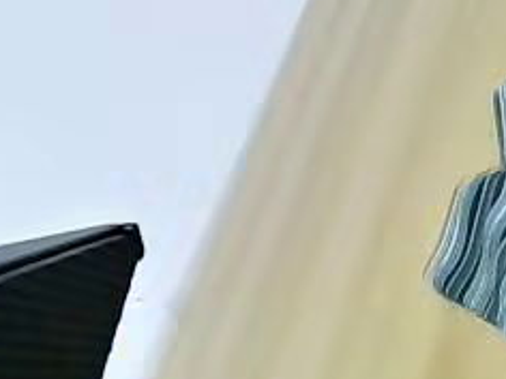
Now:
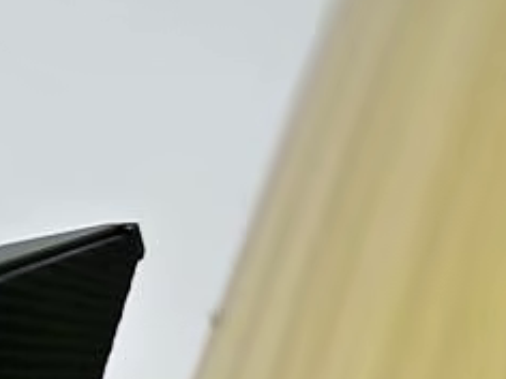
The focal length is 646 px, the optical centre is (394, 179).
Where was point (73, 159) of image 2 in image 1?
[53, 148]
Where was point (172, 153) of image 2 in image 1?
[146, 151]
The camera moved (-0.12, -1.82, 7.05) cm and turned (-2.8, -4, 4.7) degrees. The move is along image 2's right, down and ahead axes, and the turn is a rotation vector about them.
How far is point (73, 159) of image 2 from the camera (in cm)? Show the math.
In image 1: (53, 148)
Lens distortion: small
Without the rotation = (53, 148) rotated by (2.8, 4, -4.7) degrees = (105, 143)
Shift in x = 105 - 73 = 32 px
Pixels from centre = 105 - 394 = -289 px
Depth = (focal length * move right - pixels from centre * move ahead) / shift = (646 * (-0.12) - (-289) * 7.05) / 32 = (-77.52 - (-2037.45)) / 32 = 1959.93 / 32 = 61.2 cm
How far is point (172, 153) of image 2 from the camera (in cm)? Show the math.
In image 1: (146, 151)
Lens distortion: small
Without the rotation = (146, 151) rotated by (2.8, 4, -4.7) degrees = (193, 139)
Shift in x = 193 - 172 = 21 px
Pixels from centre = 193 - 394 = -201 px
Depth = (focal length * move right - pixels from centre * move ahead) / shift = (646 * (-0.12) - (-201) * 7.05) / 21 = (-77.52 - (-1417.05)) / 21 = 1339.53 / 21 = 63.8 cm
